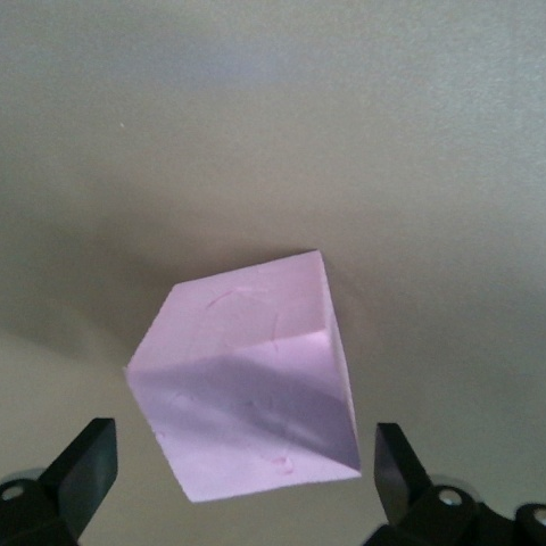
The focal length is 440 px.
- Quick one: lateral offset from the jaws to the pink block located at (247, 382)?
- 3 mm to the right
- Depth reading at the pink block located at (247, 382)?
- ~125 mm
